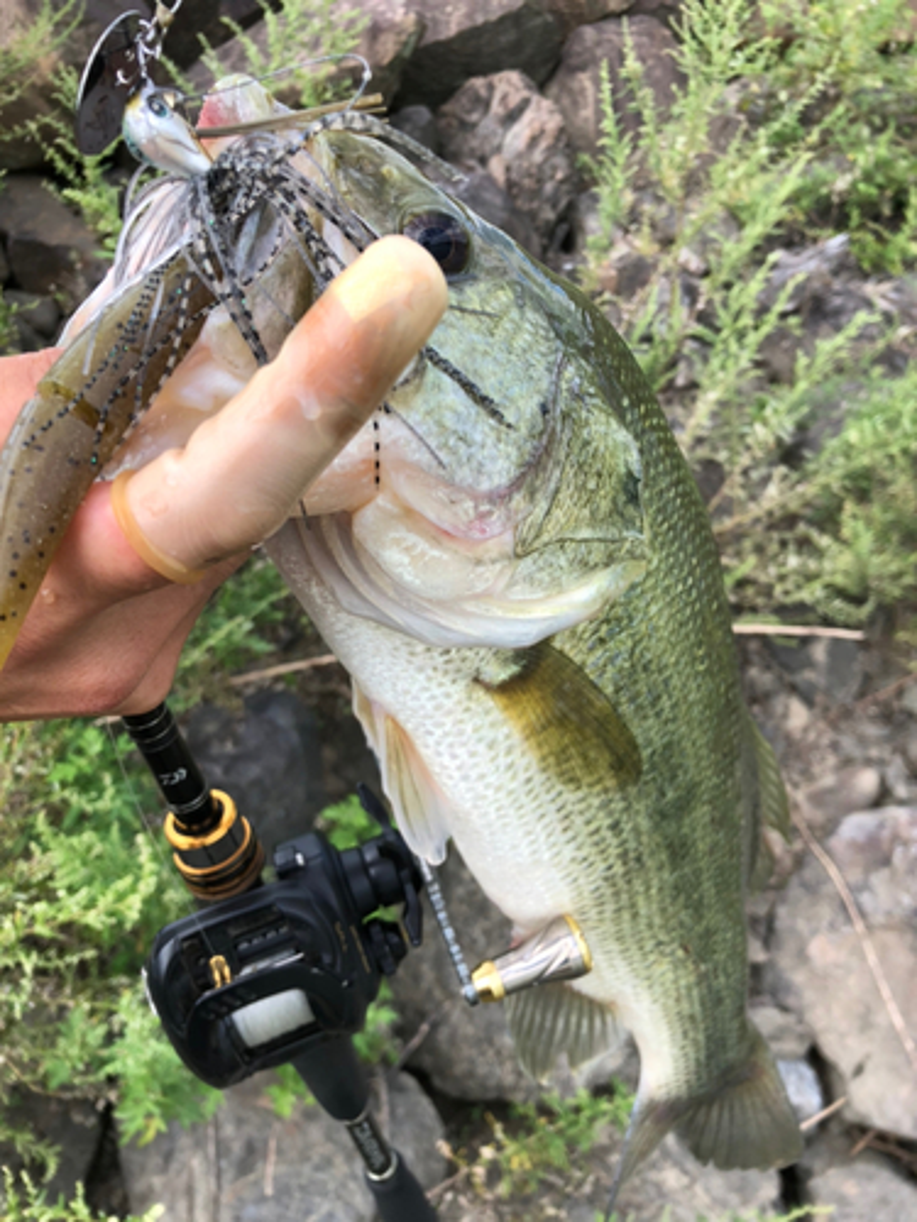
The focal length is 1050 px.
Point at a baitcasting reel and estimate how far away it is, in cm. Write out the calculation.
Pixel: (284, 956)
Endpoints: (172, 1042), (414, 863)
Size in pixels = √((414 - 172)² + (1042 - 863)²) = 301 px
Actual size ≈ 9.5 cm
Distance = focal length · actual size / size in pixels = 1050 · 9.5 / 301 = 33.1 cm
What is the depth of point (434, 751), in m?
0.34
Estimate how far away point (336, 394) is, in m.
0.20
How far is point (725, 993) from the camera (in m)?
0.45
